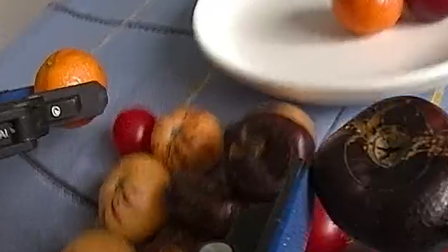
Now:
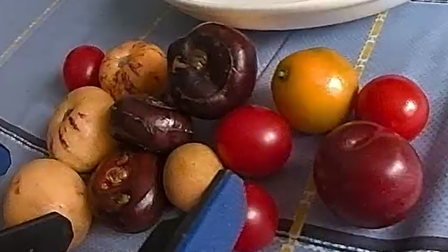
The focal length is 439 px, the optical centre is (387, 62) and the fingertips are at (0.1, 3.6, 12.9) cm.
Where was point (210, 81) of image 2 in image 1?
[268, 170]
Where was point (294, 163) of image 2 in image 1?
[352, 250]
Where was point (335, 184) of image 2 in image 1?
out of view
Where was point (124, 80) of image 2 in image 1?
[177, 152]
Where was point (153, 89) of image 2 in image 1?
[206, 162]
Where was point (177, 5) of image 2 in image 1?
[230, 72]
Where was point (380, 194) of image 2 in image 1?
out of view
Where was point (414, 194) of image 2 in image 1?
out of view
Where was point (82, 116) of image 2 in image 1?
[135, 190]
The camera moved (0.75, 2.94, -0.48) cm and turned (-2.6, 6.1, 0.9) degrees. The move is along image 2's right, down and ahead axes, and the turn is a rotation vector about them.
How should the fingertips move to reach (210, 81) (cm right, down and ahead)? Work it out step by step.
Same point in image 1: (268, 170)
Lens distortion: significant, but it mostly cancels in the depth
With the camera's turn undone = (268, 170) rotated by (2.6, -6.1, -0.9) degrees = (219, 155)
Parallax in y = 155 - 81 = 74 px
Pixels from centre = 155 - 62 = 93 px
Depth = (focal length * move down - pixels from centre * move ahead) / parallax = (439 * 2.94 - 93 * (-0.48)) / 74 = (1290.66 - (-44.64)) / 74 = 1335.3 / 74 = 18.0 cm
Right of the camera ~ -7.7 cm
Down from the camera ~ 0.8 cm
From the fingertips = (right, down, depth) - fingertips = (-7.7, 0.8, 18.0) - (0.1, 3.6, 12.9) = (-7.8, -2.8, 5.1) cm
Is that point where the fingertips would close? no
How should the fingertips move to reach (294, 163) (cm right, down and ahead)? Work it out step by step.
Same point in image 1: (352, 250)
Lens distortion: too large to triangulate
Estimated depth ~ 18.5 cm
Right of the camera ~ -4.1 cm
Down from the camera ~ 4.4 cm
From the fingertips = (right, down, depth) - fingertips = (-4.1, 4.4, 18.5) - (0.1, 3.6, 12.9) = (-4.2, 0.8, 5.6) cm
Is that point where the fingertips would close? no
